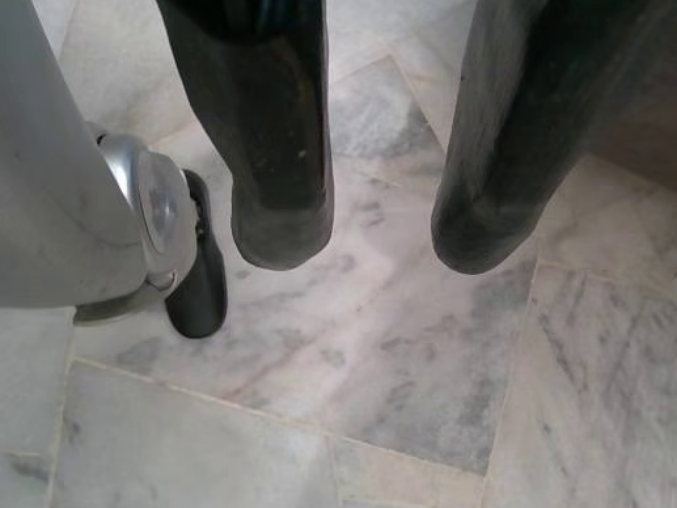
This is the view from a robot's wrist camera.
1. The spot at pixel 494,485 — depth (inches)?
Roughly 24.5 in.
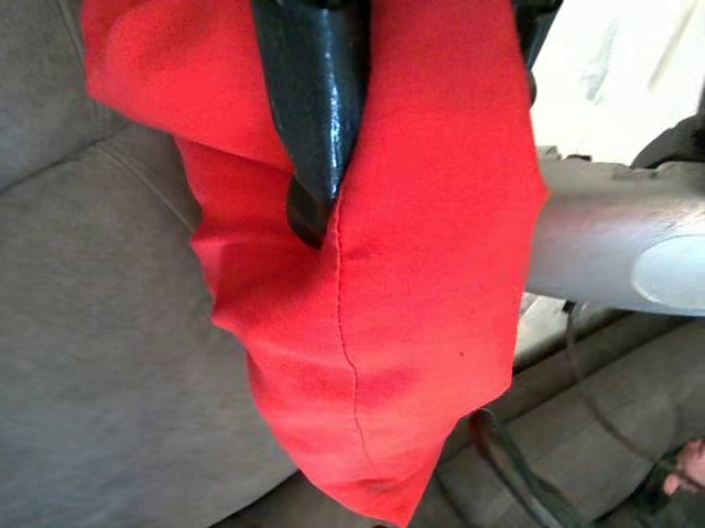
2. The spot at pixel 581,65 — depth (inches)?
Roughly 34.5 in.
